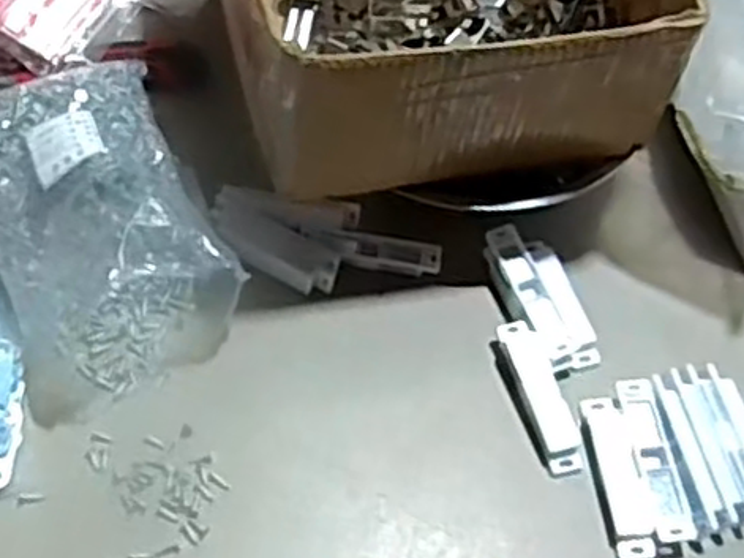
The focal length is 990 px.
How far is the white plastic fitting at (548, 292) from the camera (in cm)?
63.8
